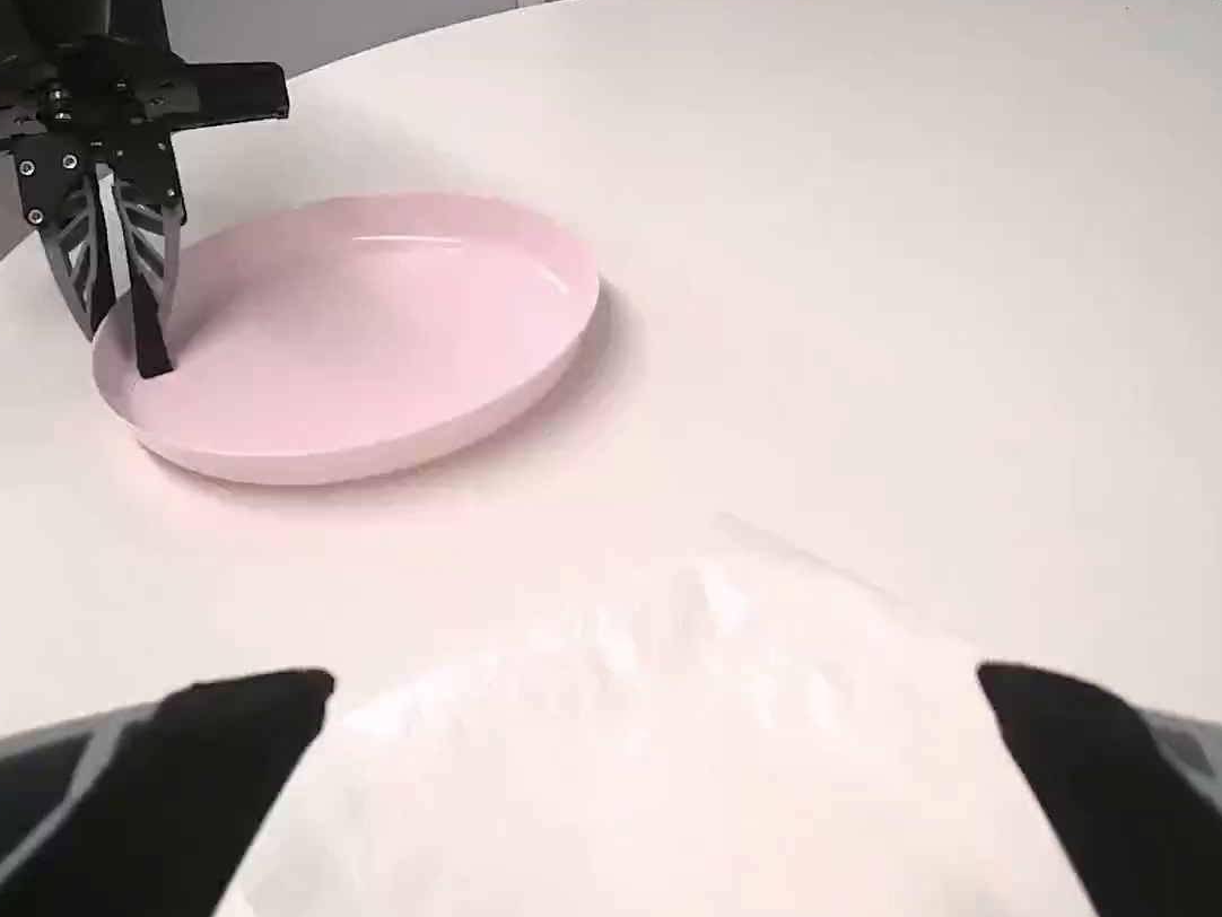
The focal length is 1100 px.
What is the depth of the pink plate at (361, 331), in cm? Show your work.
Actual size ≈ 18.8 cm
Edge pixels: (100, 391), (598, 286)
Size in the image = √((598 − 100)² + (391 − 286)²) = 509 px
Distance from the camera = focal length × actual size ÷ size in the image = 1100 × 18.8 ÷ 509 = 40.6 cm
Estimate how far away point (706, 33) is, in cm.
71.6
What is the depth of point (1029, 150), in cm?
54.3
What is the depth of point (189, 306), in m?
0.448
